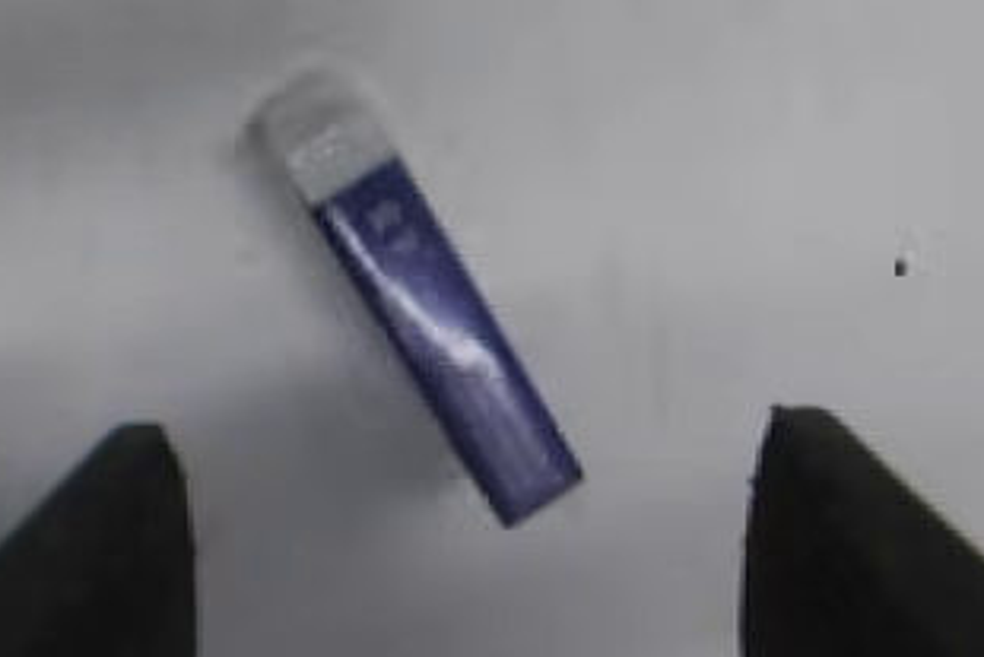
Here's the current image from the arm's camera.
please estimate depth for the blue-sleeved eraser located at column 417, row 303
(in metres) Depth: 0.162 m.
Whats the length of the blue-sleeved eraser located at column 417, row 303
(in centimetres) Around 5.4 cm long.
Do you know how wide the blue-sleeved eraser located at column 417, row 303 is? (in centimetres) About 1.1 cm across.
